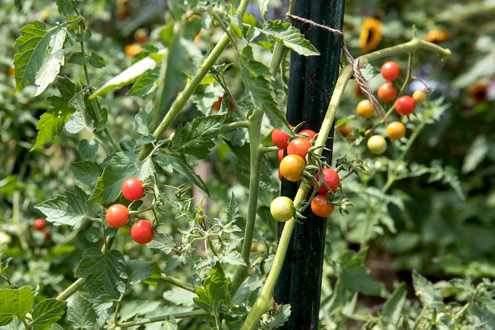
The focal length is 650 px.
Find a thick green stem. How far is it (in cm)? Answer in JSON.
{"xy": [252, 195], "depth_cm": 61.6}
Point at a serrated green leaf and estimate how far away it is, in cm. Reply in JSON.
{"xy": [131, 73], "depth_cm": 51.3}
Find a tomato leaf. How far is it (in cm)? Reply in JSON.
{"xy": [284, 36], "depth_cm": 56.7}
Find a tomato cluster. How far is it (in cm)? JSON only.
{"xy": [399, 105], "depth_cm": 71.7}
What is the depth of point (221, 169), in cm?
172.2
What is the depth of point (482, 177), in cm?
197.0
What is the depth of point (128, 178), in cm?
59.8
